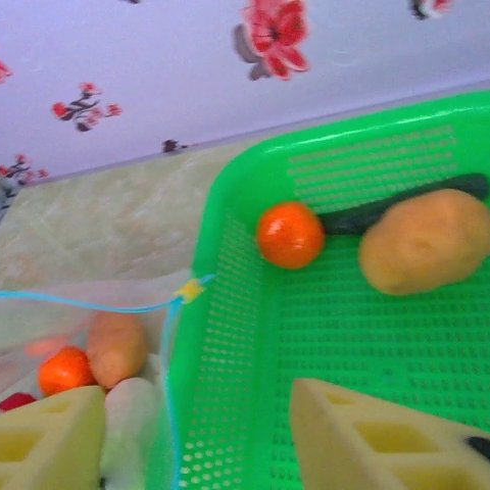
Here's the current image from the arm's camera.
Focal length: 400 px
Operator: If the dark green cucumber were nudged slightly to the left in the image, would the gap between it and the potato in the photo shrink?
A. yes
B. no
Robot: B
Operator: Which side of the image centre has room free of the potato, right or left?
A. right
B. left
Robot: B
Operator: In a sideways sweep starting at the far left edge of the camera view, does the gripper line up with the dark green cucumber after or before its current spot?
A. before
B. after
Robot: B
